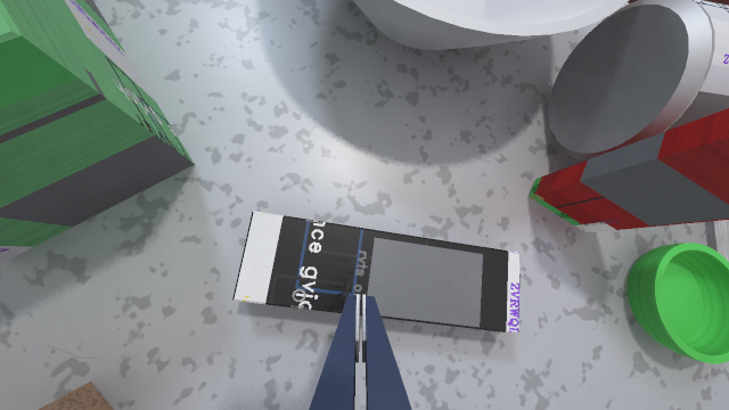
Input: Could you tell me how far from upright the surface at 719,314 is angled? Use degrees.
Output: 15 deg
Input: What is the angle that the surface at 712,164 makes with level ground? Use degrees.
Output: 90 deg
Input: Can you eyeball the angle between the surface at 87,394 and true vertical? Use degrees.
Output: 0 deg
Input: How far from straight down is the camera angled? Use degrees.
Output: 14 deg
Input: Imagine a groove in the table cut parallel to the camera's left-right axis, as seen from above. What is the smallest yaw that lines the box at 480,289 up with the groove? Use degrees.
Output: 8 deg
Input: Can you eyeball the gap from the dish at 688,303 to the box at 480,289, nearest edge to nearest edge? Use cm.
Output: 7.7cm
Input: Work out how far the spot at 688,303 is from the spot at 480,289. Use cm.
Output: 14.2cm
